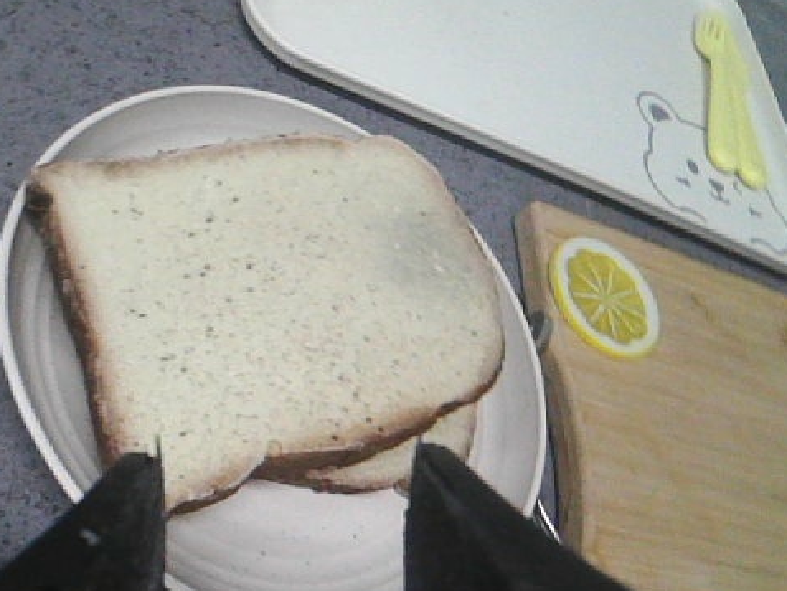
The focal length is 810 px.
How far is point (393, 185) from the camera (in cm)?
27.8
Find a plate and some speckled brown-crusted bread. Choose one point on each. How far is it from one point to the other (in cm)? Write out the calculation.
Plate: pixel (287, 562), depth ≈ 25.9 cm
Speckled brown-crusted bread: pixel (279, 299), depth ≈ 24.7 cm
Gap across the image ≈ 8.4 cm
Depth gap = 25.9 − 24.7 = 1.2 cm
Distance = √(gap across the image² + depth gap²) = √(8.4² + 1.2²) = 8.5 cm
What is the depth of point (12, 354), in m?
0.221
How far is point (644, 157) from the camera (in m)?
0.468
